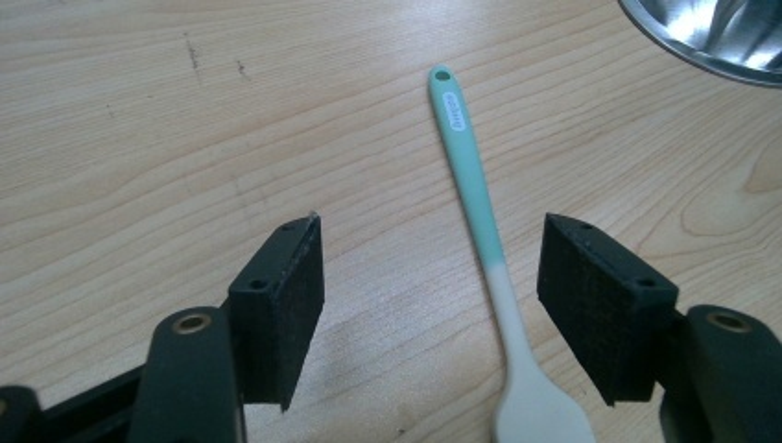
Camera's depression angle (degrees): 62
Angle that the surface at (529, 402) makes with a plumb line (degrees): 88
